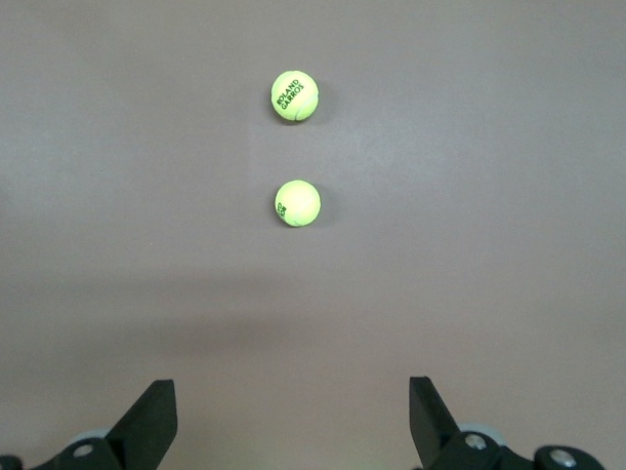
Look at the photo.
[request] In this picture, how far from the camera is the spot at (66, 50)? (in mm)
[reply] 602 mm.
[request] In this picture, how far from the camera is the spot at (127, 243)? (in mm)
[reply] 626 mm.
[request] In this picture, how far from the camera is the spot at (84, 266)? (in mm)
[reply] 627 mm.
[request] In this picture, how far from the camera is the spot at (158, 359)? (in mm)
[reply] 641 mm.
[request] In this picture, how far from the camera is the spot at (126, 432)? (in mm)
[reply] 114 mm.
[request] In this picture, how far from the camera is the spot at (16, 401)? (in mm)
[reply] 641 mm.
